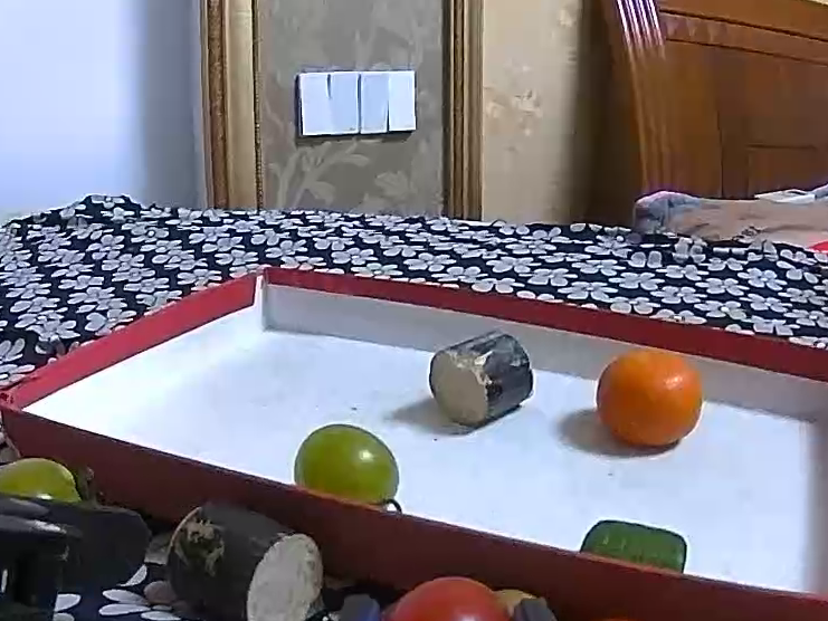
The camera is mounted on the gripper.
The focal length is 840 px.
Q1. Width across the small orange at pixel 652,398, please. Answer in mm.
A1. About 43 mm, judging by the image.

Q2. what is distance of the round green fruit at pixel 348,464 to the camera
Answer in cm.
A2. Roughly 27.1 cm from the viewpoint.

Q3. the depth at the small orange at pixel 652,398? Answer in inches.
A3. 12.6 in, roughly.

